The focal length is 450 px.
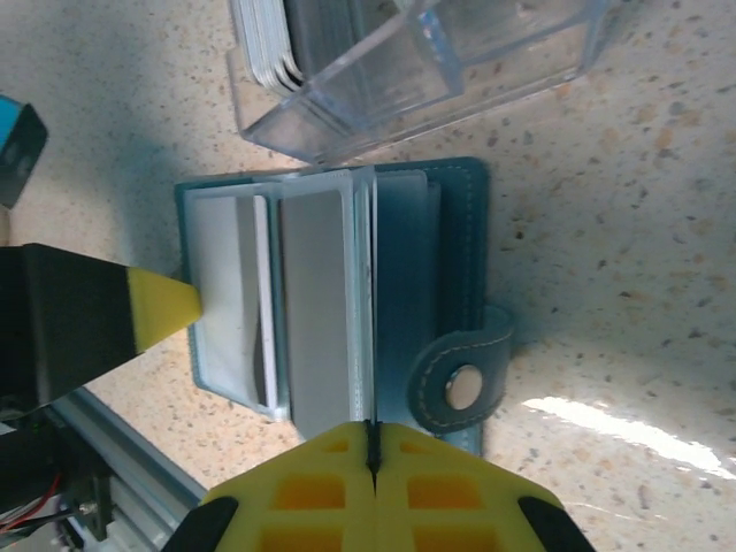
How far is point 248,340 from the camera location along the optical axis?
18.4 cm

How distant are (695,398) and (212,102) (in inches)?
8.06

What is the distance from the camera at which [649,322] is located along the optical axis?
0.11 metres

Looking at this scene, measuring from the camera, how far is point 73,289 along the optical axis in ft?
0.55

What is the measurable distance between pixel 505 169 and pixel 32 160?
212mm

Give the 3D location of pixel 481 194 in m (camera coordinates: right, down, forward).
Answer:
(0.031, -0.024, 0.126)

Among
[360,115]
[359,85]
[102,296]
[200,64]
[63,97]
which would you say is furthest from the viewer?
[63,97]

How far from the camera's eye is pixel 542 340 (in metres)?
0.12

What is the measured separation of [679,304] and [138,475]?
1.127ft

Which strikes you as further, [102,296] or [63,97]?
[63,97]

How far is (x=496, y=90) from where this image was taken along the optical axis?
12.1cm

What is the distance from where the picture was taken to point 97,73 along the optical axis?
0.868ft

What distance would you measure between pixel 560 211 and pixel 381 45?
6.4 cm

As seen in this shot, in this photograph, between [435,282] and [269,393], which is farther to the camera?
[269,393]

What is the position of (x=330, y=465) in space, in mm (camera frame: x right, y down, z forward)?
(-6, 29, 72)

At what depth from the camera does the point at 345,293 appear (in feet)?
0.44

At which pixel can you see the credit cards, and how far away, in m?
(262, 40), 0.095 m

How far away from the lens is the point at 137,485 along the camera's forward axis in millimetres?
317
